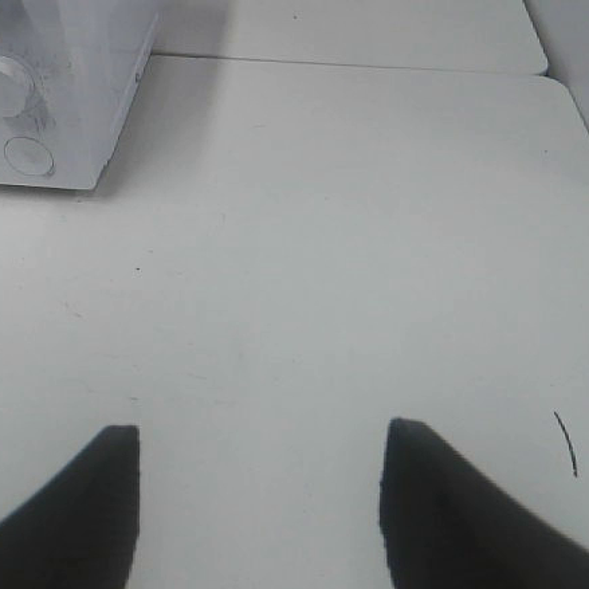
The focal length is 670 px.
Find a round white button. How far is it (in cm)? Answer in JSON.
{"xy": [28, 157], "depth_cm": 50.5}
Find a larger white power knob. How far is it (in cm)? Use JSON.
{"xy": [6, 86], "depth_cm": 44.3}
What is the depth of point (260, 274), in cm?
49.7
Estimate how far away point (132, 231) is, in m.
0.523
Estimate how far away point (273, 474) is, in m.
0.392
